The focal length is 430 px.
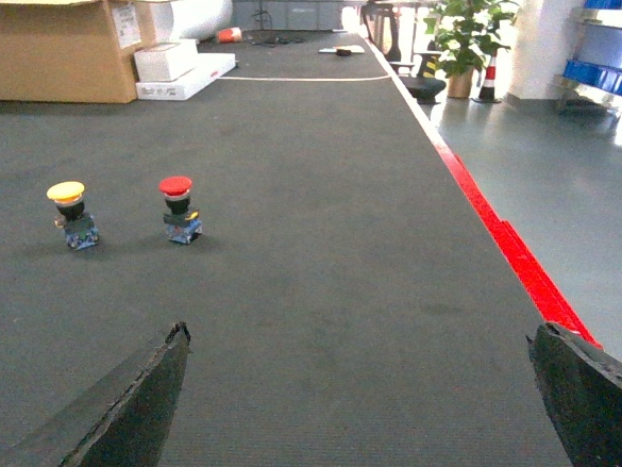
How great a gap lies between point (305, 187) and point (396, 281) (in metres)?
0.280

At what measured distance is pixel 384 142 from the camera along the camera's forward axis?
90.7 cm

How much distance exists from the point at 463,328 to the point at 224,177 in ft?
1.583

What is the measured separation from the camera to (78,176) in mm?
742

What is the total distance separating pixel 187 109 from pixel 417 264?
2.740 ft

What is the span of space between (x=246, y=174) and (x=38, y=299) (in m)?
0.384

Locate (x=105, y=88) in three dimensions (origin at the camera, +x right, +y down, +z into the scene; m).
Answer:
(-0.539, -0.381, 1.134)

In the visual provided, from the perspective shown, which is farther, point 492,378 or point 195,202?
point 195,202

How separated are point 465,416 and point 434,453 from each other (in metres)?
0.043

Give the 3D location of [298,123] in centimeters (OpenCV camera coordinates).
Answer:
(-2.9, -25.8, 101.0)

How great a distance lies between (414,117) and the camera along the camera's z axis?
1052mm

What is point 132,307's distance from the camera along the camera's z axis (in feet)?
1.435

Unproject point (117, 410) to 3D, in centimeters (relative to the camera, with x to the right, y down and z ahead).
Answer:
(-3.2, 3.0, 7.2)

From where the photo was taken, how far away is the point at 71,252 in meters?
0.525

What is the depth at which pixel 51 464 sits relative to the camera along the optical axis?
2.40 inches

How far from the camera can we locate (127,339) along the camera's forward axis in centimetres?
39.8

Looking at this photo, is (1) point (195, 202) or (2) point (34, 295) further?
(1) point (195, 202)

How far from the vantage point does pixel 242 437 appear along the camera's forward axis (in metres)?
0.315

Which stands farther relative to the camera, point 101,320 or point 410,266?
point 410,266

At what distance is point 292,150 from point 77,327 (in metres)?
0.549

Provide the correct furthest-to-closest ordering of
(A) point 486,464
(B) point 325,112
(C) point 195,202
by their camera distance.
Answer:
(B) point 325,112 → (C) point 195,202 → (A) point 486,464

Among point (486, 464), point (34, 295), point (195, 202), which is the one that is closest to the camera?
point (486, 464)

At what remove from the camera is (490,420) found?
1.065 feet
